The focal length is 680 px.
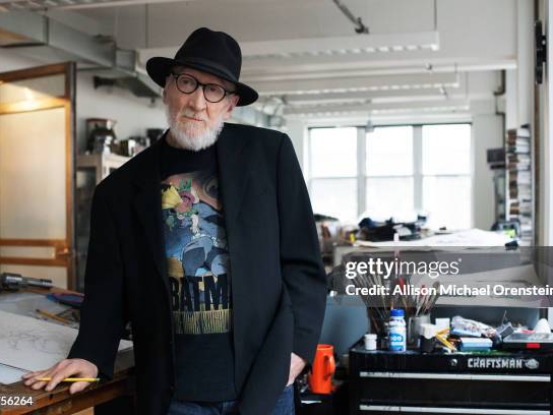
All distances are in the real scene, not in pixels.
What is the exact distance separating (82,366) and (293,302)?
0.58m

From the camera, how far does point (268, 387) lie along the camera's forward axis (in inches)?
68.0

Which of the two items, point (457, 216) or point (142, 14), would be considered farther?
point (457, 216)

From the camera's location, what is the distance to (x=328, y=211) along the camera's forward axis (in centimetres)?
1639

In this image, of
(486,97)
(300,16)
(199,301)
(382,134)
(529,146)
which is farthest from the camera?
(382,134)

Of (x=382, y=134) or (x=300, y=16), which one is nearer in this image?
(x=300, y=16)

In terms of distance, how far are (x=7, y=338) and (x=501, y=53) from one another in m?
6.92

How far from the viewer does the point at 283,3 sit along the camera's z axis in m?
8.05

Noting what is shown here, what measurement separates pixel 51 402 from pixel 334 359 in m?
1.68

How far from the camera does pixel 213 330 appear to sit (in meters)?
1.77

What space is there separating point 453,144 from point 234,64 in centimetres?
1455

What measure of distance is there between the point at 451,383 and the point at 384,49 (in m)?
4.49

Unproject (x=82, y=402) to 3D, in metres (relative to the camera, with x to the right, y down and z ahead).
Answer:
(-0.52, 0.52, 1.81)

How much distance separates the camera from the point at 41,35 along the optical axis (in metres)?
6.22

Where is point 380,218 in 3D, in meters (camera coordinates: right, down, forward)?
(0.82, 0.08, 5.33)

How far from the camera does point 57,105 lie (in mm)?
6011

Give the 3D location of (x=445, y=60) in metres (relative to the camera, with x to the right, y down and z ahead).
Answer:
(1.99, -1.72, 7.95)

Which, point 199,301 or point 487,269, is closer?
point 199,301

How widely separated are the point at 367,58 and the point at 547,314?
17.6ft

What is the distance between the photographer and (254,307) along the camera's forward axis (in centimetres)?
178

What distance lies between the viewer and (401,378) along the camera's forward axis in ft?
8.81

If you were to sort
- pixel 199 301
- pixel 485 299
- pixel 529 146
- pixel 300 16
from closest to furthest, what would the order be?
pixel 199 301 → pixel 485 299 → pixel 529 146 → pixel 300 16

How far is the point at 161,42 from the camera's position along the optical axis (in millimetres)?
8369
